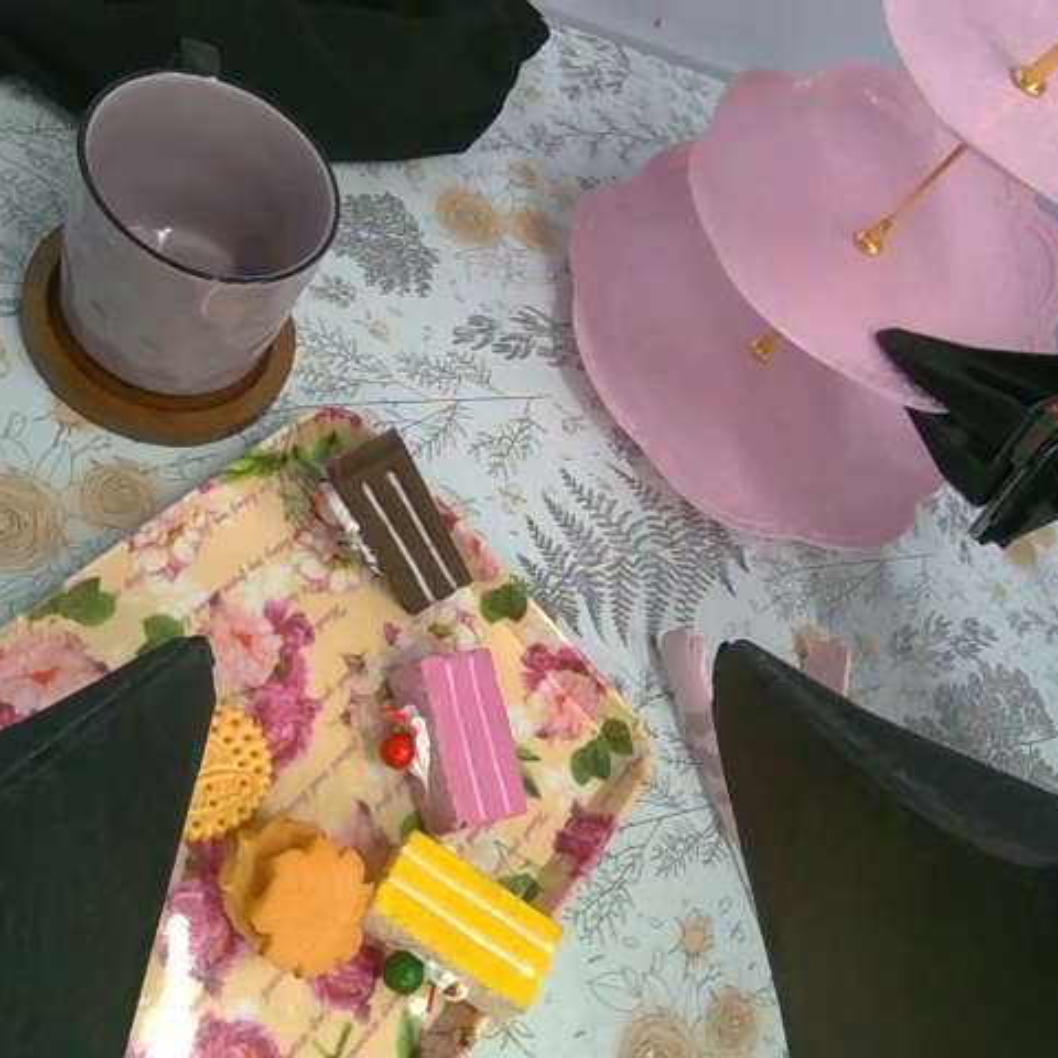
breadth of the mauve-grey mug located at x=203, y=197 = 8.5 centimetres
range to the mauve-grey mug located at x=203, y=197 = 37.4 centimetres
